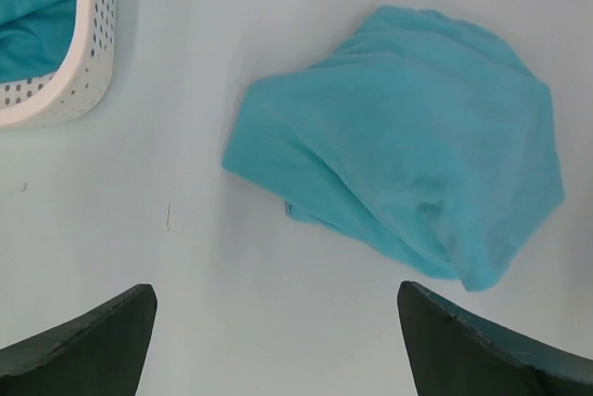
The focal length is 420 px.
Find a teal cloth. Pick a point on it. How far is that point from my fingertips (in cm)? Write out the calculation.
Where the fingertips would meet: pixel (274, 294), depth: about 14.9 cm
Teal cloth: pixel (411, 144), depth: about 27.1 cm
Ahead = object depth - fingertip depth = 27.1 - 14.9 = 12.2 cm
Right of the fingertips: about 8.7 cm
Down from the fingertips: about -8.2 cm
Total distance = sqrt(ahead^2 + right^2 + down^2) = sqrt(12.2^2 + 8.7^2 + (-8.2)^2) = 17.1 cm
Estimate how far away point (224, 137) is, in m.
0.359
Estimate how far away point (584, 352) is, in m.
0.330
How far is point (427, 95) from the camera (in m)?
0.277
